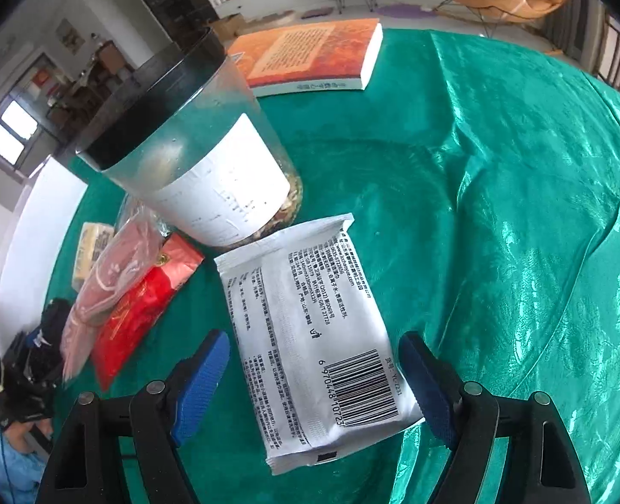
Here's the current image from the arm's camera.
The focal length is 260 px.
The camera is separated from the white pouch at pixel column 315, row 335 by 12.2 centimetres.
Straight-line distance, the white pouch at pixel column 315, row 335 to the jar at pixel column 195, row 159: 9.5 centimetres.
Between the spot at column 152, row 79 and the jar at pixel column 195, row 159, the one that comes first in depth is the spot at column 152, row 79.
Along the camera's viewing axis, the spot at column 316, row 110 is 20.4 centimetres out.
The z-distance from the camera to the spot at column 471, row 139 is 14.9 centimetres.
